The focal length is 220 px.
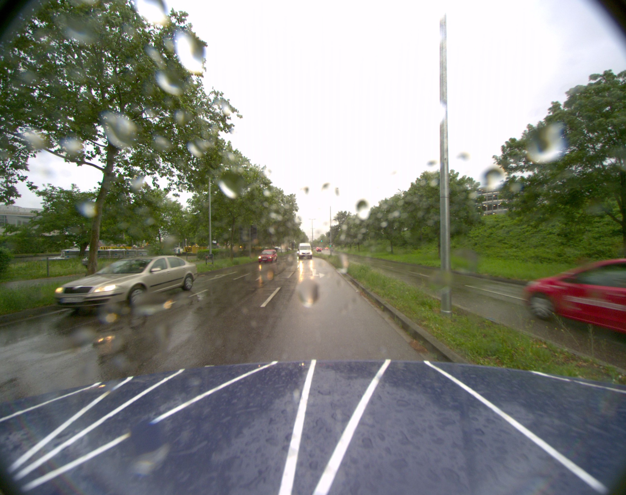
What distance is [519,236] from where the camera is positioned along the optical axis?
22.3 metres

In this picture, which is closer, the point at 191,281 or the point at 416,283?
the point at 191,281

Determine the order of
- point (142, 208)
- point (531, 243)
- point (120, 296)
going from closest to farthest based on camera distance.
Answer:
point (120, 296), point (142, 208), point (531, 243)

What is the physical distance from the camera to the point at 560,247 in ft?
55.4

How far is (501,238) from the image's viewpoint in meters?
23.6

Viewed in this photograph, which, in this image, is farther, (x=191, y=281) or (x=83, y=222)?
(x=83, y=222)

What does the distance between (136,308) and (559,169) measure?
1619cm

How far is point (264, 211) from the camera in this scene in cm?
2713

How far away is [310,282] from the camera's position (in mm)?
10640

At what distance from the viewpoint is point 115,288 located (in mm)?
5830

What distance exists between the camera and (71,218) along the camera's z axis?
72.1ft

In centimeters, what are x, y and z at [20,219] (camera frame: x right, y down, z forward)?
(-6749, -710, 5051)

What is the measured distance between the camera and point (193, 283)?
9.29m

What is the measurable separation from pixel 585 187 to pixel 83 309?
1730 cm

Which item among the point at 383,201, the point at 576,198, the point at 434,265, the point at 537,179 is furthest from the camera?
the point at 383,201

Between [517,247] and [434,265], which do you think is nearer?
[434,265]

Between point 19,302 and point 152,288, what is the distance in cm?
289

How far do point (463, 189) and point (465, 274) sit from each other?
12.4 m

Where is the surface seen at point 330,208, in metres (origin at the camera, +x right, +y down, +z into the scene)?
(2.39, -5.94, 31.60)

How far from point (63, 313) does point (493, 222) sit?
37.7 metres

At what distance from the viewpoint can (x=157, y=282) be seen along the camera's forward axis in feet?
23.4

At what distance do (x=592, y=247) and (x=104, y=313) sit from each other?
997 inches

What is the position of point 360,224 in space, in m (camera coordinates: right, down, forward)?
(11.35, -6.29, 53.95)
